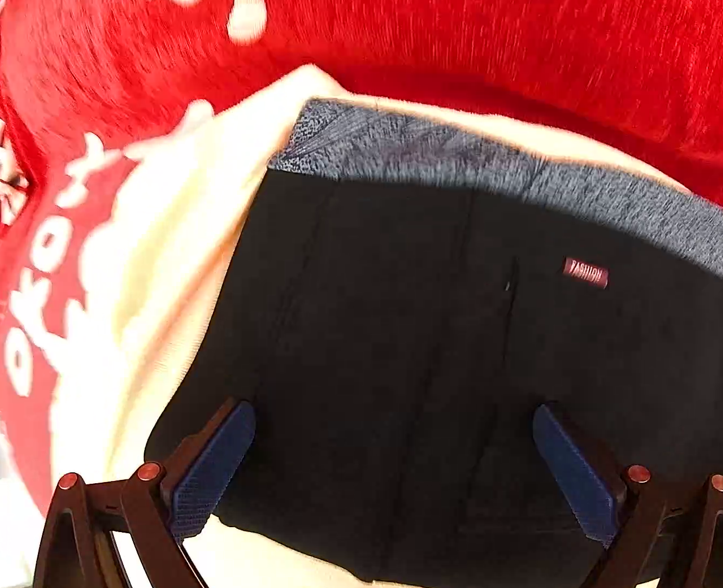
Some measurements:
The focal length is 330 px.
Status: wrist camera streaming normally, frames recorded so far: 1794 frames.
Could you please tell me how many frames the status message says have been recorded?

1794 frames

Which has the larger depth value, the spot at pixel column 555, row 311 or the grey-blue waistband located at column 497, row 163?

grey-blue waistband located at column 497, row 163

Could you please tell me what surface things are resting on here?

They are resting on soft, plush-looking fabric in red and pale cream, with white lettering on the red part.

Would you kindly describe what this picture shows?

A black garment with a grey-blue band and a small red label reading "FASHION" lies on red and cream fabric, with two dark gripper fingers with blue pads reaching in from the bottom.

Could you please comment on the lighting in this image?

The light is bright, washing out the pale fabric on the left, while the black cloth stays very dark.

camera distance: the spot at pixel column 203, row 444 less than the spot at pixel column 468, row 145?

Yes.

